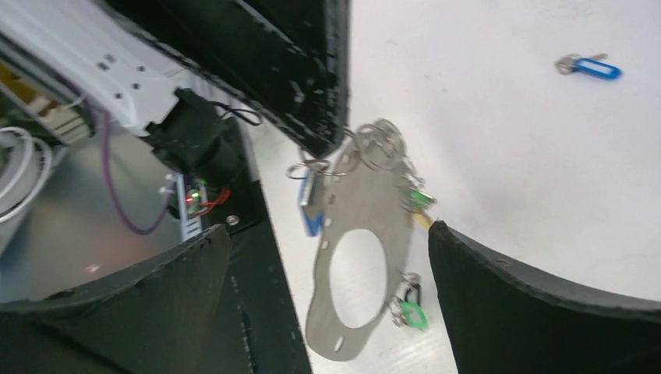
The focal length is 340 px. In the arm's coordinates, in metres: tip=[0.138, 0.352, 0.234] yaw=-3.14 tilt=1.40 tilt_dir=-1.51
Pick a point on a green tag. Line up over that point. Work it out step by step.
Green tag: at (411, 309)
Spot straight below the gripper: (396, 312)
Offset right in the picture: about 0.015 m
Offset up in the picture: about 0.002 m
Picture right, in the arm's axes = (cos(yaw), sin(yaw)) = (cos(-3.14), sin(-3.14)) = (-1.000, -0.002)
Picture up, in the arm's axes = (-sin(yaw), cos(yaw)) = (0.002, -1.000)
Move = offset right * picture right + offset up * picture up = 0.015 * (-1.000, -0.002) + 0.002 * (0.002, -1.000) = (-0.015, -0.002) m
New position = tip + move = (0.138, 0.352) + (-0.015, -0.002) = (0.123, 0.350) m
Distance to move = sqrt((-0.015)^2 + (-0.002)^2) = 0.015 m
Lined up before the move (within 0.02 m)? 0.015 < 0.02, so yes
